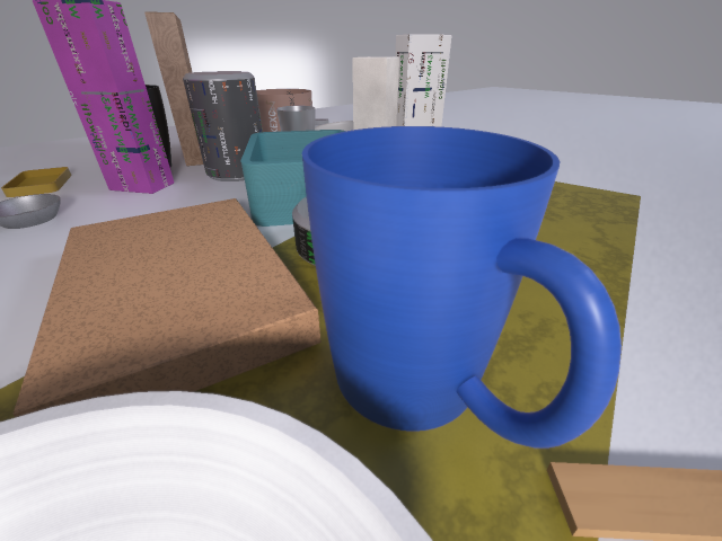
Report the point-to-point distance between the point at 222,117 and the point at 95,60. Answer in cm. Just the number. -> 11
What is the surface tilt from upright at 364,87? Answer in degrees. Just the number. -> 0
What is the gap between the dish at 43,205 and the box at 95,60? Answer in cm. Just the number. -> 5
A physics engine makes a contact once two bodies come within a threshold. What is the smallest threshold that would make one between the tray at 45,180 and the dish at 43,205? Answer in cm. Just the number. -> 5
